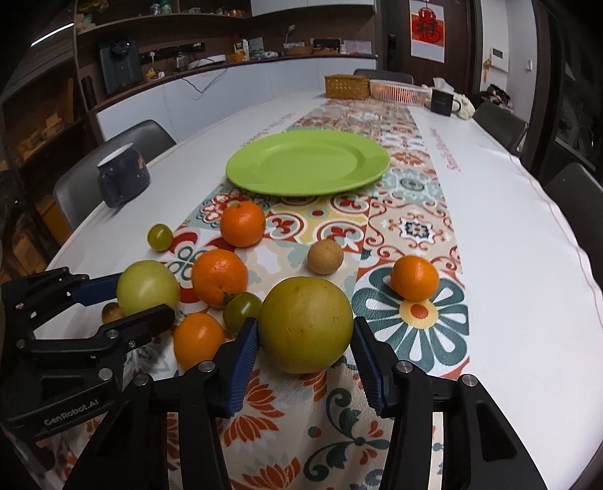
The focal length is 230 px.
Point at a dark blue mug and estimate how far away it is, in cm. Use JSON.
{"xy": [123, 175], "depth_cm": 26.8}
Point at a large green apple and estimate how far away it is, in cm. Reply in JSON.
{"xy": [147, 287], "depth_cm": 12.0}
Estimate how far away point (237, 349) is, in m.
0.08
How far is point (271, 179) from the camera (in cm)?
26.9
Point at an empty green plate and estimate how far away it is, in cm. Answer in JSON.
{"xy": [307, 162], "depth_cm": 29.8}
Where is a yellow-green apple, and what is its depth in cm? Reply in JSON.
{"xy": [306, 324], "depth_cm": 9.4}
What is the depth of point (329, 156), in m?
0.30
